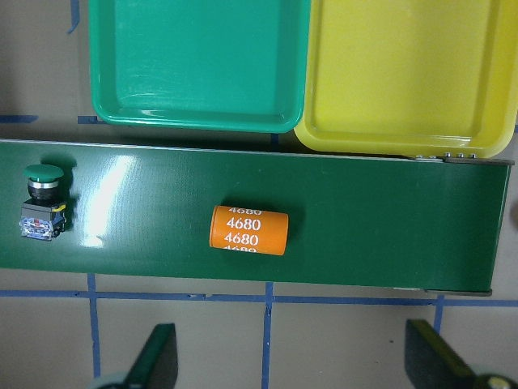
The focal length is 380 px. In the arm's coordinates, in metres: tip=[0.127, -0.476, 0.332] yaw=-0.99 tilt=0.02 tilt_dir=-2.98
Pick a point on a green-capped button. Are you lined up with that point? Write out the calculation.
Green-capped button: pixel (40, 173)
Going straight down, the gripper lands at: (274, 218)
Offset right in the image ≈ -0.251 m
Offset up in the image ≈ 0.053 m
Image right, in the arm's axes = (cos(yaw), sin(yaw)) = (cos(-0.99), sin(-0.99)) = (0.549, -0.836)
Image up, in the arm's axes = (-sin(yaw), cos(yaw)) = (0.836, 0.549)
Move = offset right × image right + offset up × image up = -0.251 × (0.549, -0.836) + 0.053 × (0.836, 0.549) = (-0.093, 0.239) m
New position = tip + move = (0.127, -0.476) + (-0.093, 0.239) = (0.034, -0.237) m
Distance to move = √((-0.093)² + 0.239²) = 0.256 m
Lined up (within 0.02 m)? 0.256 ≥ 0.02, so no
